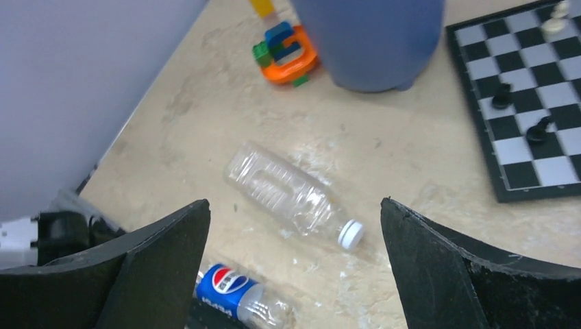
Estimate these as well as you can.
Q1. Tell me the width of the bottle seen at <289, 193> in the real world.
A1. 79mm

Q2. How far off is the white cap seen at <353, 229> from the chessboard seen at <505, 53>?
A2. 355mm

Q3. The bottle seen at <289, 193> — real length?
A3. 231mm

Q4. Estimate how far from the lens the white cap seen at <353, 229> is.
A4. 389mm

